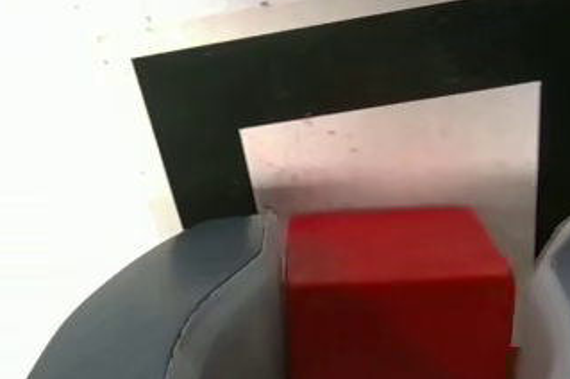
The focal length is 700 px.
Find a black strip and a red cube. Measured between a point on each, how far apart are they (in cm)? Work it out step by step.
Black strip: at (565, 36), depth ≈ 13.2 cm
Red cube: at (397, 295), depth ≈ 12.0 cm
Gap across the image ≈ 6.0 cm
Depth gap = 13.2 − 12.0 = 1.2 cm
Straight-line distance = √(gap across the image² + depth gap²) = √(6.0² + 1.2²) = 6.1 cm
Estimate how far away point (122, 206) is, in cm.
15.9
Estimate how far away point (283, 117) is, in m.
0.145
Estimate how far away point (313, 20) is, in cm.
13.3
